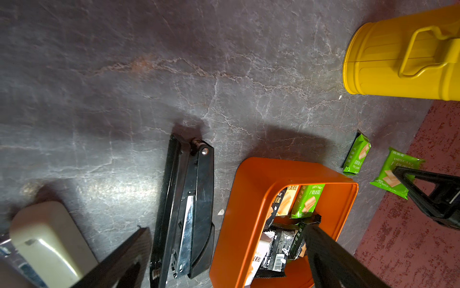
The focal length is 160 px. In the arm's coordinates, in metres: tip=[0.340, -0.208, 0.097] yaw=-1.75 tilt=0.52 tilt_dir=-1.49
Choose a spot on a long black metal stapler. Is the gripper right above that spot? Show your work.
Long black metal stapler: pixel (184, 232)
Where the gripper would land: (196, 183)
Error right in the image ≈ -0.014 m
Error up in the image ≈ -0.049 m
Image right, in the arm's axes = (cos(yaw), sin(yaw)) = (cos(-1.75), sin(-1.75)) = (-0.178, -0.984)
Image up, in the arm's axes = (-sin(yaw), cos(yaw)) = (0.984, -0.178)
Move = error right * image right + error up * image up = -0.014 * (-0.178, -0.984) + (-0.049) * (0.984, -0.178) = (-0.046, 0.022) m
New position = tip + move = (0.340, -0.208) + (-0.046, 0.022) = (0.294, -0.186) m
Distance to move = sqrt((-0.046)^2 + 0.022^2) = 0.051 m
Lined up (within 0.02 m)? 0.051 >= 0.02, so no
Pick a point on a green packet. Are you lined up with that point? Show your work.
Green packet: pixel (387, 181)
Where the gripper would land: (196, 183)
Error right in the image ≈ 0.351 m
Error up in the image ≈ -0.085 m
Image right, in the arm's axes = (cos(yaw), sin(yaw)) = (cos(-1.75), sin(-1.75)) = (-0.178, -0.984)
Image up, in the arm's axes = (-sin(yaw), cos(yaw)) = (0.984, -0.178)
Move = error right * image right + error up * image up = 0.351 * (-0.178, -0.984) + (-0.085) * (0.984, -0.178) = (-0.146, -0.330) m
New position = tip + move = (0.340, -0.208) + (-0.146, -0.330) = (0.194, -0.538) m
Distance to move = sqrt((-0.146)^2 + (-0.330)^2) = 0.361 m
Lined up (within 0.02 m)? 0.361 >= 0.02, so no
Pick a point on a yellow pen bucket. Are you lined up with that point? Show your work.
Yellow pen bucket: pixel (401, 60)
Where the gripper would land: (196, 183)
Error right in the image ≈ 0.226 m
Error up in the image ≈ 0.100 m
Image right, in the arm's axes = (cos(yaw), sin(yaw)) = (cos(-1.75), sin(-1.75)) = (-0.178, -0.984)
Image up, in the arm's axes = (-sin(yaw), cos(yaw)) = (0.984, -0.178)
Move = error right * image right + error up * image up = 0.226 * (-0.178, -0.984) + 0.100 * (0.984, -0.178) = (0.058, -0.240) m
New position = tip + move = (0.340, -0.208) + (0.058, -0.240) = (0.398, -0.448) m
Distance to move = sqrt(0.058^2 + (-0.240)^2) = 0.247 m
Lined up (within 0.02 m)? 0.247 >= 0.02, so no
